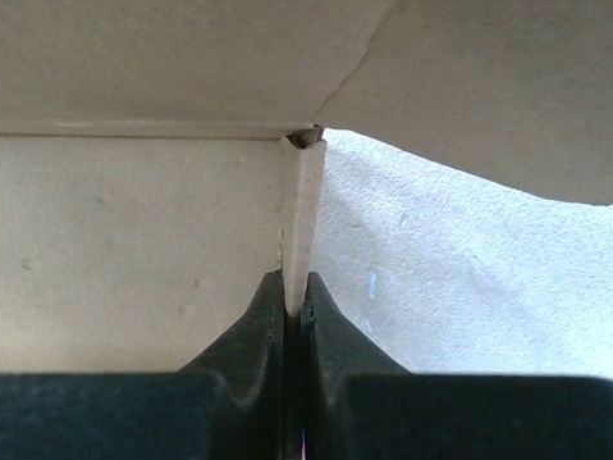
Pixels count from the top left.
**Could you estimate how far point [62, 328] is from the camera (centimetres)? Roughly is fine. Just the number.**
16

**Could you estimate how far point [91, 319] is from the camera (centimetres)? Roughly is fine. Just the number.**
16

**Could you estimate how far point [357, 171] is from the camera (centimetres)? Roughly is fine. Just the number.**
15

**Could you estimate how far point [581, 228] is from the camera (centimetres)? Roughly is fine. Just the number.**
16

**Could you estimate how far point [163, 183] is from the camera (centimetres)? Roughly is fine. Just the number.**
15

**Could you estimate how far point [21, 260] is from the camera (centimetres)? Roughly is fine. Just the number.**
16

